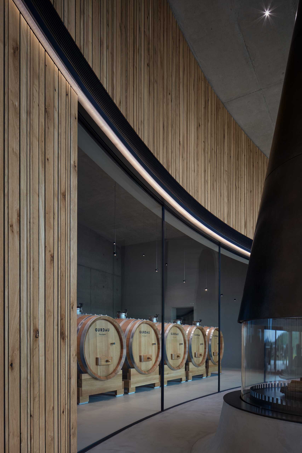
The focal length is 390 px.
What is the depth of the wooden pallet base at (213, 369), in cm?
670.7
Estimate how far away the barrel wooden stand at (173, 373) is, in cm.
543.2
